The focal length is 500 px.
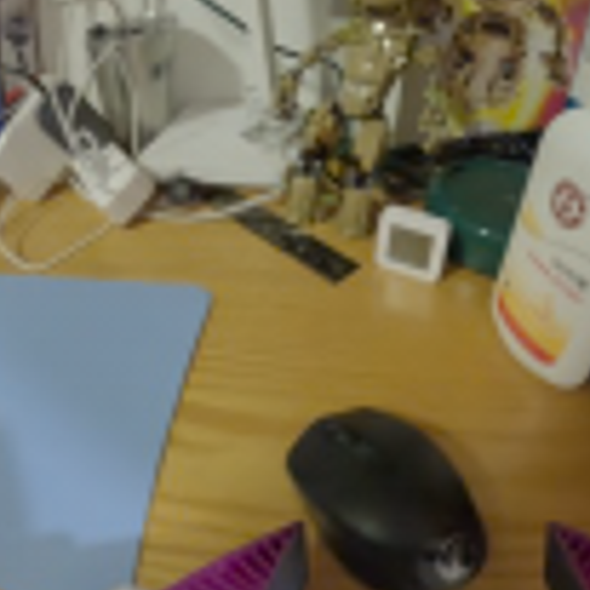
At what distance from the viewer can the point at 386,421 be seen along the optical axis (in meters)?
0.21

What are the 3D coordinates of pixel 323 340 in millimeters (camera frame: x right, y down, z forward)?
(16, 26, 287)

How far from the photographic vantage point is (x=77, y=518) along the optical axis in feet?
0.69

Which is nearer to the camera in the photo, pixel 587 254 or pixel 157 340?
pixel 587 254

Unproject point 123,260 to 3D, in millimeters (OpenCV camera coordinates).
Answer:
(-127, -26, 352)

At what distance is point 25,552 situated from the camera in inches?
7.69

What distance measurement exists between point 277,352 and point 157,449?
0.09 metres

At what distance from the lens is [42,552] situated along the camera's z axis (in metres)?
0.20

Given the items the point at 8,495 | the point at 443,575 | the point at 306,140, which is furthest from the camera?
the point at 306,140

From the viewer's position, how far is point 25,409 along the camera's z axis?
25.8 cm

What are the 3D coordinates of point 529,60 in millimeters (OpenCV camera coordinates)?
(179, -198, 346)

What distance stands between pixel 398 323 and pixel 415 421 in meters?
0.07

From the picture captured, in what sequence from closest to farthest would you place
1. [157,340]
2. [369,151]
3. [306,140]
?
[157,340]
[369,151]
[306,140]

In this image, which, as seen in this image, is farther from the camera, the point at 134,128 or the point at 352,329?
the point at 134,128

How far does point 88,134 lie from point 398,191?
263mm

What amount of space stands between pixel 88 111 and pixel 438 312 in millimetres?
319

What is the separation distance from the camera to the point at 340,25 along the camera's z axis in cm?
41.8

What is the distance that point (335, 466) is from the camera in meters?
0.20

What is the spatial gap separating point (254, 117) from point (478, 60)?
8.26 inches

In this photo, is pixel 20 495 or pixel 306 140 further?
pixel 306 140

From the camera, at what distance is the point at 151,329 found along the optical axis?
0.977 feet

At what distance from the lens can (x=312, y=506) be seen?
7.56 inches

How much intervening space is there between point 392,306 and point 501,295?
68 millimetres
